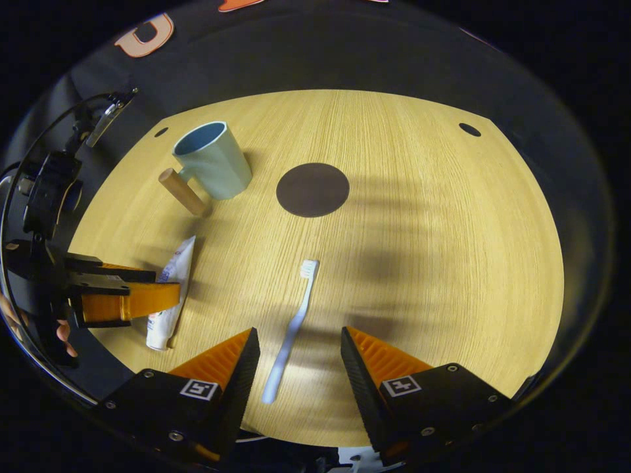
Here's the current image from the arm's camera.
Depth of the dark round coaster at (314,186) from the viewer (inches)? about 9.6 in
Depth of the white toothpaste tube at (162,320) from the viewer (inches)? about 7.3 in
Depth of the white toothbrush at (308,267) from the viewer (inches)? about 8.0 in
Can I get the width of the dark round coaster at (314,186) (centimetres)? about 8.8 cm
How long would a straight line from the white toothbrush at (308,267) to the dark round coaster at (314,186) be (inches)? about 4.4 in
